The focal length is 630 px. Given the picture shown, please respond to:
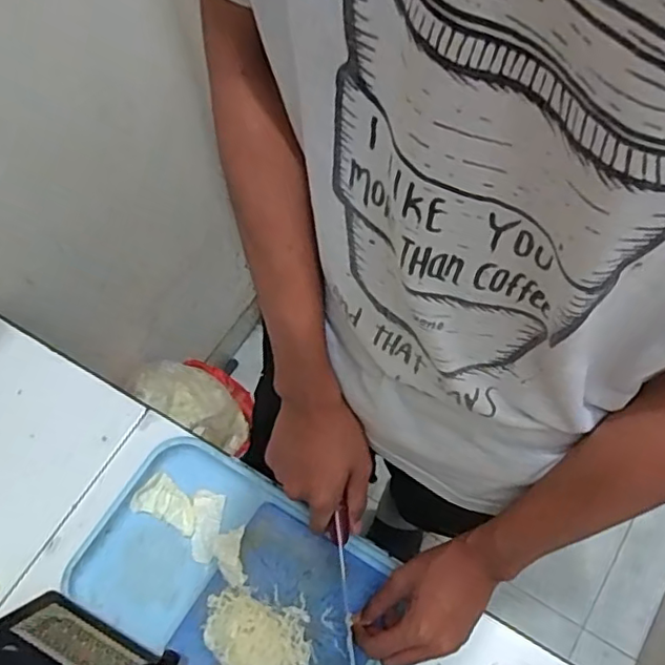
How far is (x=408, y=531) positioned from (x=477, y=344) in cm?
106.6

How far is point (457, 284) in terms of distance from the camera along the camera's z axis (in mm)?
368

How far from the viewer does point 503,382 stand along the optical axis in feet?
1.375

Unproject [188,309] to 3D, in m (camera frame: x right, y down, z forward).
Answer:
(-0.286, -0.035, 1.320)

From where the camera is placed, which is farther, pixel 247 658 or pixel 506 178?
pixel 247 658

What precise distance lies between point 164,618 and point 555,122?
55.2 centimetres

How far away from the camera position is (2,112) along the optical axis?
79.2cm

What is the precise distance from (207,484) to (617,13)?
0.552 metres

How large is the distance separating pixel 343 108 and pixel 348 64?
2.8cm

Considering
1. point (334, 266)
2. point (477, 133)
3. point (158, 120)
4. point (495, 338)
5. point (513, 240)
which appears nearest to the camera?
point (477, 133)

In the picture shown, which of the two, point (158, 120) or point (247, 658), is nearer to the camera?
point (247, 658)

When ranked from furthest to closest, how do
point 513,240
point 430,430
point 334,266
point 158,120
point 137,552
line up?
1. point 158,120
2. point 137,552
3. point 430,430
4. point 334,266
5. point 513,240

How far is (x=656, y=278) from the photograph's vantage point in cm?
29.3

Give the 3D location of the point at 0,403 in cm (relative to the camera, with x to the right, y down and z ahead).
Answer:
(-36.1, 8.5, 71.5)

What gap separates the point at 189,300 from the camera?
131.0cm

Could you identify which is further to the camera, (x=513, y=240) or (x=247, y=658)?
(x=247, y=658)

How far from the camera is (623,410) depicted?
1.350 feet

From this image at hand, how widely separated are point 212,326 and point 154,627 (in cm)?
89.9

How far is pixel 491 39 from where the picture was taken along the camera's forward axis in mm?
254

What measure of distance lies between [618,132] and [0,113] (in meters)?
0.759

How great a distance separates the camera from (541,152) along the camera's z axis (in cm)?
27.9

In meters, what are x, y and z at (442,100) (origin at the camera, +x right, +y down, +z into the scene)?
(0.049, -0.097, 0.281)

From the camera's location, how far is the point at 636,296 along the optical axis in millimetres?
307
